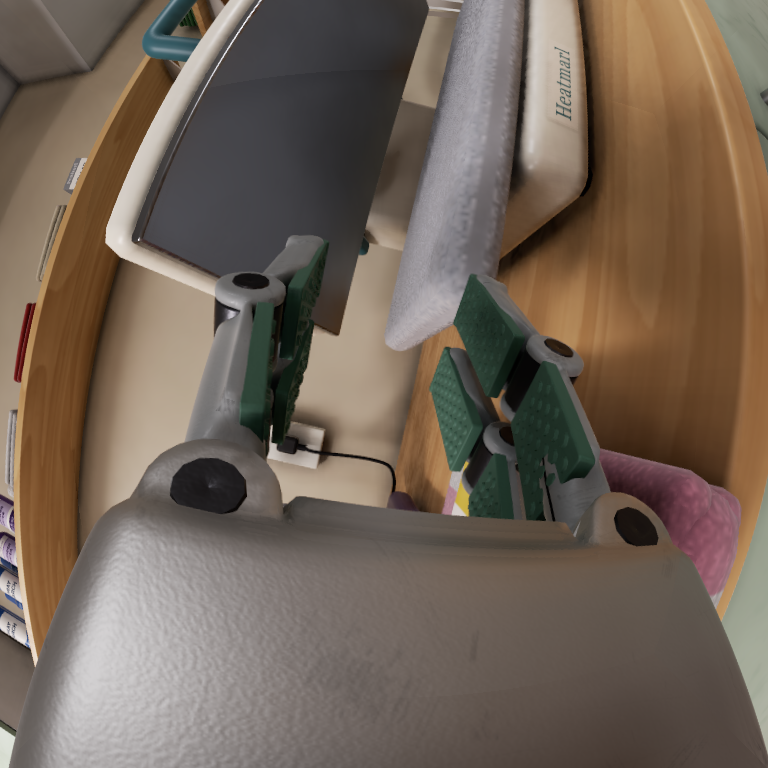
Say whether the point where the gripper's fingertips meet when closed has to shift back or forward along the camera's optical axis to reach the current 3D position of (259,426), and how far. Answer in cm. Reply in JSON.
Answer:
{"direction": "back", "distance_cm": 7.5}

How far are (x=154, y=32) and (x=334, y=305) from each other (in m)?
0.321

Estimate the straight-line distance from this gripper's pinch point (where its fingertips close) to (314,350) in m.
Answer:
0.610

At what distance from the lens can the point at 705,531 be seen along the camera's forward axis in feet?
0.248

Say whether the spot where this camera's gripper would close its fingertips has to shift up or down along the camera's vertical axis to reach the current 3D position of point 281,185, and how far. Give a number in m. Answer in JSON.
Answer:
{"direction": "up", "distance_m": 0.143}

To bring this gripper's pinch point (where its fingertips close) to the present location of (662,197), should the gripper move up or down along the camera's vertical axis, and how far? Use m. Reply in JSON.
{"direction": "up", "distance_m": 0.077}

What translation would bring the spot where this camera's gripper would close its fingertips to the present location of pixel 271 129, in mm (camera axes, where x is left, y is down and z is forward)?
(85, -177, 121)

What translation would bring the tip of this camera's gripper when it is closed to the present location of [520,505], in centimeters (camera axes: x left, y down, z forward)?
(-3.2, 4.2, -3.9)

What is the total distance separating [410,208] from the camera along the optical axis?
51.0cm

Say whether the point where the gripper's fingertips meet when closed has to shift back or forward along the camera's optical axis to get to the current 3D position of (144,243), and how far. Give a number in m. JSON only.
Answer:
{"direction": "forward", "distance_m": 0.056}

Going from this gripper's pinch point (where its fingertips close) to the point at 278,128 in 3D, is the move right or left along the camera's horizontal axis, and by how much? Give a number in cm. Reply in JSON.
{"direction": "left", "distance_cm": 8.1}

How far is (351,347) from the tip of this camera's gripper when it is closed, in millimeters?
607

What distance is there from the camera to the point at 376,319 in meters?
0.735

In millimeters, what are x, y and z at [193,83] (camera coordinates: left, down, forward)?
(124, -195, 187)

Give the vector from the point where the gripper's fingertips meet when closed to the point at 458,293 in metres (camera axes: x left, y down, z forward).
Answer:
(-0.036, -0.031, 0.063)

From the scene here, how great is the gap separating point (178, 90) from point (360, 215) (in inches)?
10.00

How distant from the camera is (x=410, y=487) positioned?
1.879 feet

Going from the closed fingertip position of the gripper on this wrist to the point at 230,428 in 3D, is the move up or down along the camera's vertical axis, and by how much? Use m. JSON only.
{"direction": "down", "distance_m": 0.019}

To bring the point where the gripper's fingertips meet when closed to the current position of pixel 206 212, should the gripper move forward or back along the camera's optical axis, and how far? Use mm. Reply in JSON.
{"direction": "forward", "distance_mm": 91}

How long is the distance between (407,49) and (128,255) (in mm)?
483
